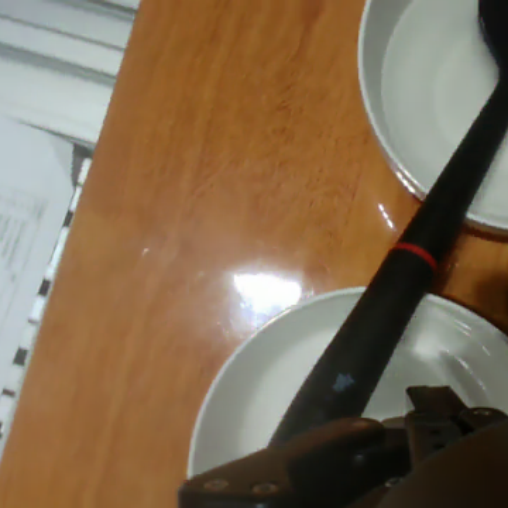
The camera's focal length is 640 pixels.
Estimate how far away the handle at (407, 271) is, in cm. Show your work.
Real span ≈ 2.2 cm
Edge pixels: (385, 257), (429, 285)
Span in pixels = √((429 - 385)² + (285 - 257)²) = 52 px
Distance from the camera = focal length · real span / span in pixels = 640 · 2.2 / 52 = 27.1 cm
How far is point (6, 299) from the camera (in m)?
0.40
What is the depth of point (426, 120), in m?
0.38
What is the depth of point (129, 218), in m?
0.40
